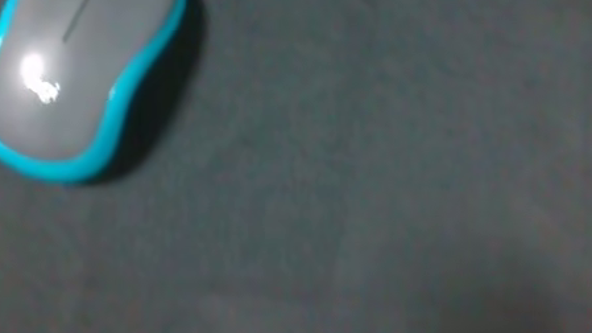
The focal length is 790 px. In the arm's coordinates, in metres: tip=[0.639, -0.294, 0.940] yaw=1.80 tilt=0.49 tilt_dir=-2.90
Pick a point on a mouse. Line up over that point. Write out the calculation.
Mouse: pixel (92, 9)
Where the gripper would land: (283, 216)
Offset right in the image ≈ -0.068 m
Offset up in the image ≈ 0.077 m
Image right, in the arm's axes = (cos(yaw), sin(yaw)) = (cos(1.80), sin(1.80)) = (-0.227, 0.974)
Image up, in the arm's axes = (-sin(yaw), cos(yaw)) = (-0.974, -0.227)
Move = offset right × image right + offset up × image up = -0.068 × (-0.227, 0.974) + 0.077 × (-0.974, -0.227) = (-0.060, -0.084) m
Target = tip + move = (0.639, -0.294) + (-0.060, -0.084) = (0.579, -0.378) m
Distance to move = √((-0.060)² + (-0.084)²) = 0.103 m
Lined up before moving (within 0.02 m)? 0.103 ≥ 0.02, so no
